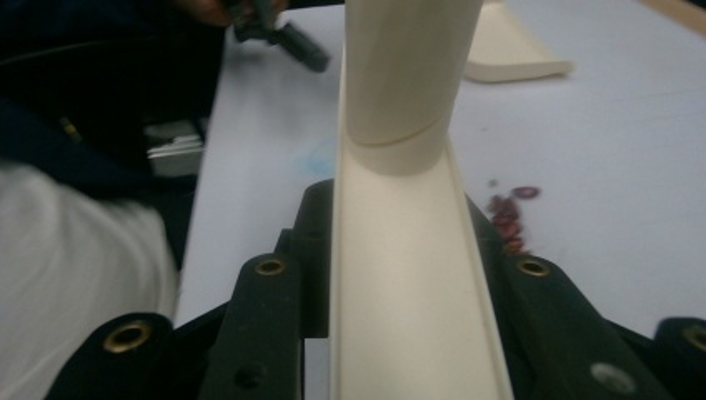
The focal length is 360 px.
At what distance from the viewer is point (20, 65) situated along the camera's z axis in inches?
12.06

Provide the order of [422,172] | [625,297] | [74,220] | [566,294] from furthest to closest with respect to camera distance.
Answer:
[74,220] > [625,297] > [422,172] > [566,294]

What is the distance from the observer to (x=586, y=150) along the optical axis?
266mm

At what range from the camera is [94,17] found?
0.318 metres

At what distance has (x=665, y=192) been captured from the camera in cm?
23.6

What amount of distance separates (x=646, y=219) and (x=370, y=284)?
232mm

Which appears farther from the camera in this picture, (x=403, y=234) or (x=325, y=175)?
(x=325, y=175)

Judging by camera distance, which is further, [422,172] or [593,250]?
[593,250]

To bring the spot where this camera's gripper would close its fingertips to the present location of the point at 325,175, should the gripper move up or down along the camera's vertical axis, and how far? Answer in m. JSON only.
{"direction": "up", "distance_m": 0.024}

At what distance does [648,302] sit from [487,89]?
21.0 cm

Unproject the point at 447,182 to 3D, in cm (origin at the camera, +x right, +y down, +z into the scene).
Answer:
(2.4, -0.4, 9.1)

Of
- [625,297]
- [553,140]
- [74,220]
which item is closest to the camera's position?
[625,297]

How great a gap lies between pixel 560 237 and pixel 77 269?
288mm

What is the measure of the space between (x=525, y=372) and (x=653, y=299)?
0.595 ft

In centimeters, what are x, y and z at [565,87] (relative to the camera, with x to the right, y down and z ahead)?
(19.2, -10.1, 32.4)

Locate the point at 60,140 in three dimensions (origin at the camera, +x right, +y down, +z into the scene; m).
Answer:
(-0.217, -0.044, 0.267)

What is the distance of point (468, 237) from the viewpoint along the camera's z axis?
8.0 centimetres

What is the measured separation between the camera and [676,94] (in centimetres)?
30.9

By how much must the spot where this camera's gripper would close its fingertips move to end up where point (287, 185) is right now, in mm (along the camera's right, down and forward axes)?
(-55, -16, 144)

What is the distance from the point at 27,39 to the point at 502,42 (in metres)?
0.442

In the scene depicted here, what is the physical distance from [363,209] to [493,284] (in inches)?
1.29

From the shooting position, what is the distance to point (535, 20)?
0.418 metres

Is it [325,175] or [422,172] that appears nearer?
[422,172]

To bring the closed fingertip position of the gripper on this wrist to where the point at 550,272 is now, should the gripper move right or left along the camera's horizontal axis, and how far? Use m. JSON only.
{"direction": "right", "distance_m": 0.030}

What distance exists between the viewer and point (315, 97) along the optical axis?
330mm

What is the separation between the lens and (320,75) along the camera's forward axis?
13.95 inches

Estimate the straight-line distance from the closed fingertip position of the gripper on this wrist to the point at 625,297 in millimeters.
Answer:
161
